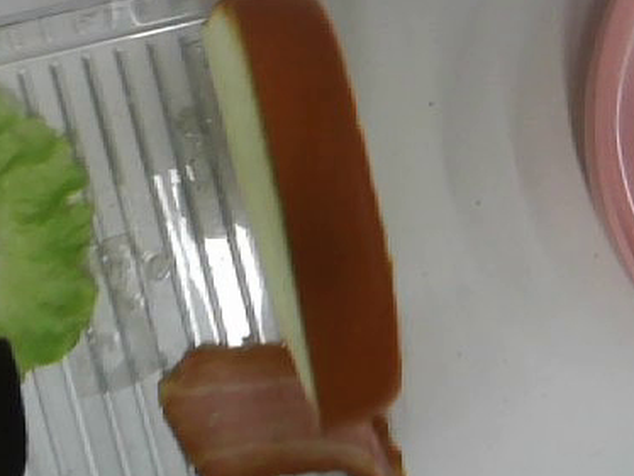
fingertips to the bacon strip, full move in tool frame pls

left: 3.7 centimetres, down: 10.9 centimetres, forward: 13.9 centimetres

